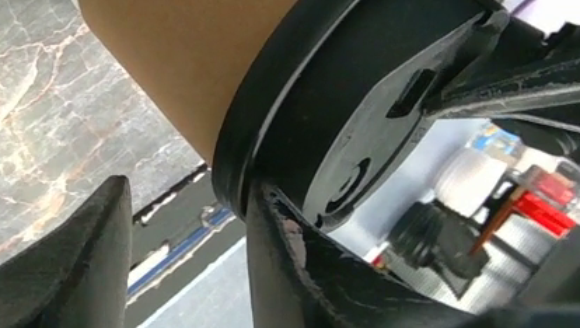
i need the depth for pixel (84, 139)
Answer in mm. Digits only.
235
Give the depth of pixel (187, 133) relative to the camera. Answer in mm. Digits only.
147
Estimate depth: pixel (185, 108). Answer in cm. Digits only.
13.9
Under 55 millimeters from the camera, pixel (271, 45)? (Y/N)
N
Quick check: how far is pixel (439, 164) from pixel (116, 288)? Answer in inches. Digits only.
31.6
